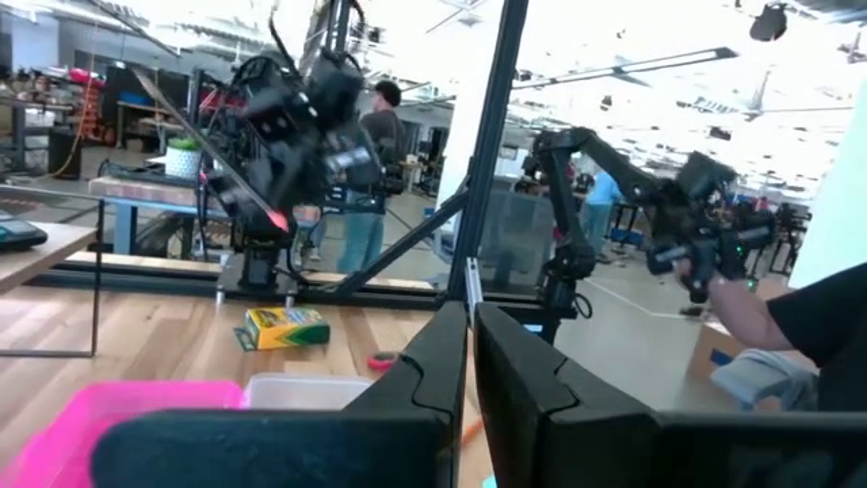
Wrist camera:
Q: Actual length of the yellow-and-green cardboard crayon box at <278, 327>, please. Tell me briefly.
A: Maybe 11.4 centimeters.
